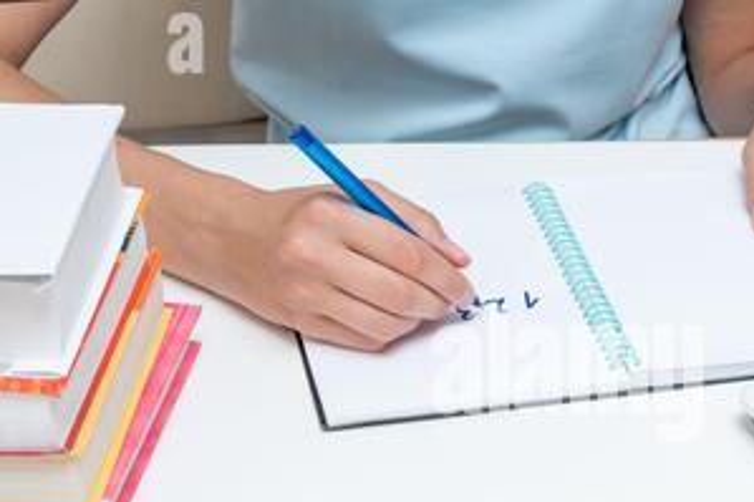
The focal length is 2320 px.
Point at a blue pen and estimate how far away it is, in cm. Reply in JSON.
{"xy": [346, 177], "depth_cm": 122.8}
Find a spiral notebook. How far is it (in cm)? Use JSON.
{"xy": [624, 298], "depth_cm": 125.6}
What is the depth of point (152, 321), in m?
1.195
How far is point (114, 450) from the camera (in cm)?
112.6
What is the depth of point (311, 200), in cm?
124.8
